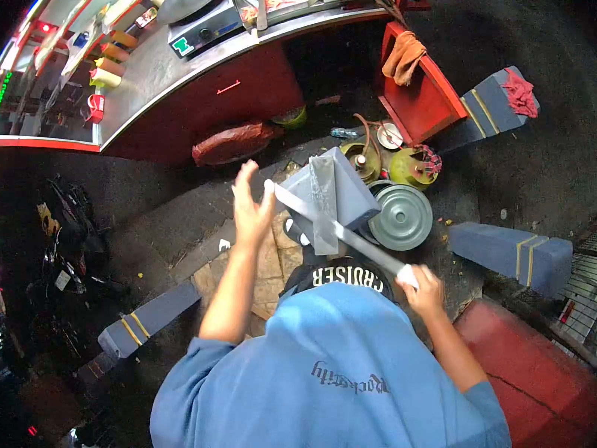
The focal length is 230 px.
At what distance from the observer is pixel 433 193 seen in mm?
1267

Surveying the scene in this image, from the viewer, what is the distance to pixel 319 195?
1.493 feet

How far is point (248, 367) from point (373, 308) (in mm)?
238

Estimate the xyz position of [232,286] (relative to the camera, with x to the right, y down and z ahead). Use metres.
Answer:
(-0.128, 0.118, 0.417)

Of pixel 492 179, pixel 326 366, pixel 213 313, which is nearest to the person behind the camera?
pixel 326 366

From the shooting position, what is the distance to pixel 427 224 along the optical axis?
945mm

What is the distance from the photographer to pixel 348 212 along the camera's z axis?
0.466 metres

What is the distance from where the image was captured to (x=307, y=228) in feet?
1.551

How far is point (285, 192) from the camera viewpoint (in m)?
0.466

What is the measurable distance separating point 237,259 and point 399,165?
3.271 feet

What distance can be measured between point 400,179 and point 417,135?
0.827ft

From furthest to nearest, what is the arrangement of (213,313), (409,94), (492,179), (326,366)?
(492,179) > (409,94) > (213,313) > (326,366)

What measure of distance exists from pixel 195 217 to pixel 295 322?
5.232 ft

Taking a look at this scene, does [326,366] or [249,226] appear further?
[249,226]

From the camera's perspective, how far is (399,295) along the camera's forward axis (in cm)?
56.6

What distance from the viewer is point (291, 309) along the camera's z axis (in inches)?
17.24

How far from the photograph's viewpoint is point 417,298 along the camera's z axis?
44.5 cm

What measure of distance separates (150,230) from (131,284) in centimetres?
70.5

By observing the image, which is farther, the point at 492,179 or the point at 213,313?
the point at 492,179

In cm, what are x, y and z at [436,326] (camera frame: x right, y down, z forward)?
(29.5, 21.9, 39.4)

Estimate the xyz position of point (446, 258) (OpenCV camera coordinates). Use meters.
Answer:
(0.966, 0.224, 1.266)

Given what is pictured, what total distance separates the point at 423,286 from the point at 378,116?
1305 mm

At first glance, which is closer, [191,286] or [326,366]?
[326,366]
